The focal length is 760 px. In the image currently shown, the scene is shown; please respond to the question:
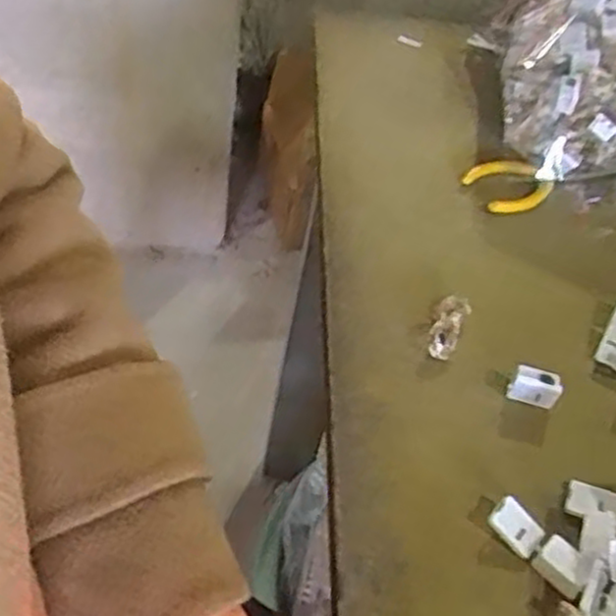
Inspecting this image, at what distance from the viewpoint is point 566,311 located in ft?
1.639

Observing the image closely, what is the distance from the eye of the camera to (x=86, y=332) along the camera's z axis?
292 millimetres

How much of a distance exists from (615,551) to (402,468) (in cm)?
10.8

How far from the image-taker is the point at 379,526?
37.9 cm

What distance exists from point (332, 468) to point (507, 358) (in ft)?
0.454

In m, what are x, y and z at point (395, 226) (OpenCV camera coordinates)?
(0.060, -0.056, 0.530)

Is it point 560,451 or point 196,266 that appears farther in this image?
point 196,266

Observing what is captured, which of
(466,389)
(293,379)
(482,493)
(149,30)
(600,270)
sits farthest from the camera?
(149,30)

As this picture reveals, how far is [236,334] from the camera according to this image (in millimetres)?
1387

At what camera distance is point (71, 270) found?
308 millimetres

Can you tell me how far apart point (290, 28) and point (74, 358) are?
117.8 centimetres

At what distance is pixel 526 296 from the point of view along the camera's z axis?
0.507 metres

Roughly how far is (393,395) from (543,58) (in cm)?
30.0

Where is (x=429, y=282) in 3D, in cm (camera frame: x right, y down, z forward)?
(8.0, -1.6, 50.2)

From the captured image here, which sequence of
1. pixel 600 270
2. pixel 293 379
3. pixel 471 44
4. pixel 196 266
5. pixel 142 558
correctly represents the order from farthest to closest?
pixel 196 266 > pixel 293 379 > pixel 471 44 > pixel 600 270 > pixel 142 558

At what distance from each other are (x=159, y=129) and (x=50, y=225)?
95.4cm

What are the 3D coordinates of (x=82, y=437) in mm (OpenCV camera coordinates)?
(-81, 47, 268)

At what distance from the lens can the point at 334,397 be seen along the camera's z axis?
0.431 m

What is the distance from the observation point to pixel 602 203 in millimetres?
574

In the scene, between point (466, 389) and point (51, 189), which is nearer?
point (51, 189)

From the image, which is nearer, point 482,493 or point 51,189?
point 51,189

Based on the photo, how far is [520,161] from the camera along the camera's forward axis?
566 millimetres

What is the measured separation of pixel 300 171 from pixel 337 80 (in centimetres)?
68.1
